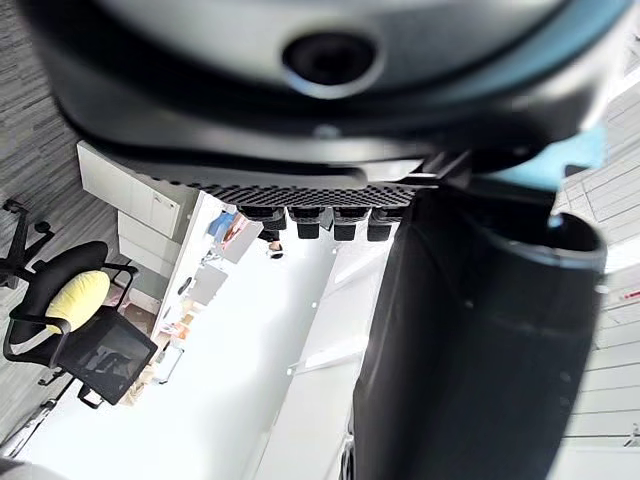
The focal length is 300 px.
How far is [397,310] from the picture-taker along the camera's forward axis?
0.06 meters

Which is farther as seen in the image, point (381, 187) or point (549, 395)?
point (381, 187)

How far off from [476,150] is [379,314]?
0.04 metres

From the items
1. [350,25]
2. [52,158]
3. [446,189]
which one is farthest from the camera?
[52,158]

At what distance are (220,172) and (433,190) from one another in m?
0.04

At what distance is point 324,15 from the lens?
0.04 m

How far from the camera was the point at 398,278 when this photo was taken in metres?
0.06

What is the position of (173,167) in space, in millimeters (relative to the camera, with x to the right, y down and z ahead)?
(-31, -17, 57)

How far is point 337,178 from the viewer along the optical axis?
0.193ft

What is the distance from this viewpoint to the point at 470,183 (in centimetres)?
5.1

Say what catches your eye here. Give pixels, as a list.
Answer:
- yellow cushion (74,301)

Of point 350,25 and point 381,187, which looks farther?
point 381,187

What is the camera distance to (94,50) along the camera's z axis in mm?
42

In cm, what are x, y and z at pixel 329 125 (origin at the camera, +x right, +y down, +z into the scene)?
(-0.1, -2.1, 4.8)

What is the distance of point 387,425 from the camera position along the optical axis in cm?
6.0

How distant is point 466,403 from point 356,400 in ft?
0.12

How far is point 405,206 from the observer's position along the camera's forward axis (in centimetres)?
9.2

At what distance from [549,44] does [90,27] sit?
6.1cm
